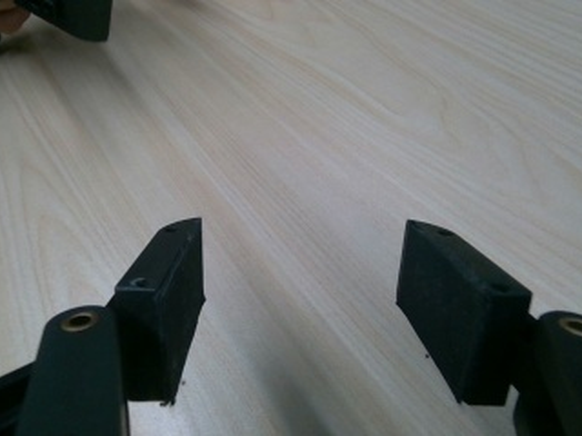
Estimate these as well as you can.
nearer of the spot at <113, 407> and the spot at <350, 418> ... spot at <113, 407>
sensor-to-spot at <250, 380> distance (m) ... 0.13
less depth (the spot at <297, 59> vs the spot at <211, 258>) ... spot at <211, 258>
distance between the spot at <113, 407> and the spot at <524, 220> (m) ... 0.15
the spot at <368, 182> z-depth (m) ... 0.17
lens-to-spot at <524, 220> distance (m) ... 0.15
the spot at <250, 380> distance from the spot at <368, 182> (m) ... 0.09
